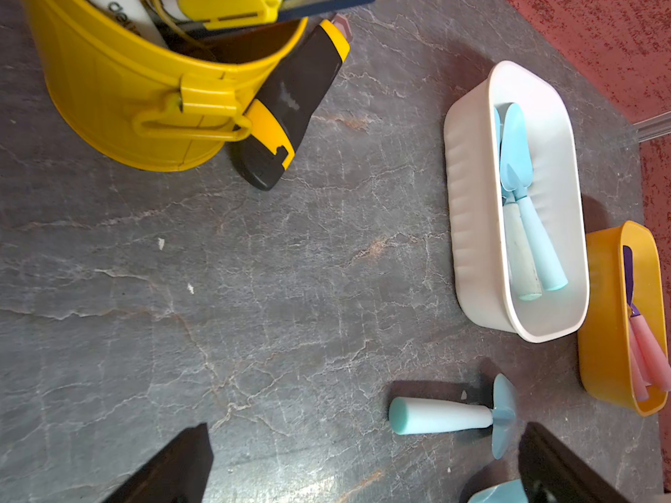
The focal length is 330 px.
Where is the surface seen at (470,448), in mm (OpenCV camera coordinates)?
(134, 182, 313)

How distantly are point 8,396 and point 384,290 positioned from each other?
0.225m

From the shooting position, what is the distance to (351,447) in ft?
0.809

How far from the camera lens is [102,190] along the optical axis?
7.36 inches

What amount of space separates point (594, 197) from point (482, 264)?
0.406 m

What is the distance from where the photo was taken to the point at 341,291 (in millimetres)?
256

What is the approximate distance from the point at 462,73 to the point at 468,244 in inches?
7.73

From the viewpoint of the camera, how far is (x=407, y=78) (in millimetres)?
318

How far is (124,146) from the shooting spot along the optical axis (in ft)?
0.558

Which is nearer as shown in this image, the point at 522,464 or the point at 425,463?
the point at 522,464

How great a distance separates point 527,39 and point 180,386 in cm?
57.1

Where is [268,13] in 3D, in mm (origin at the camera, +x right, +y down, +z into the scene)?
(-21, -70, 107)

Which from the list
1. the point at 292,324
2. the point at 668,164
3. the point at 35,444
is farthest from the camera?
the point at 668,164

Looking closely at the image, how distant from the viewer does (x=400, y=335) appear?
0.923 ft

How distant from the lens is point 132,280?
0.622 ft

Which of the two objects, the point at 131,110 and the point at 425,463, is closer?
the point at 131,110

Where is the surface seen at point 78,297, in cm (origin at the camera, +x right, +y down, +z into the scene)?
(-12.9, 2.2, 17.7)

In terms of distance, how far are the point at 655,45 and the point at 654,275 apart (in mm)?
361

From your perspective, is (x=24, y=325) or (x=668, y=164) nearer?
(x=24, y=325)

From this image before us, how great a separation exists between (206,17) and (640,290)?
0.667 metres

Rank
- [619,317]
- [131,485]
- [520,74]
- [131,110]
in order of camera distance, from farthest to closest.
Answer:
1. [619,317]
2. [520,74]
3. [131,110]
4. [131,485]

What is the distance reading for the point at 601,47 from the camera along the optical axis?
1.723 feet

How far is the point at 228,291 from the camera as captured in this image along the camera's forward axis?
0.214 m
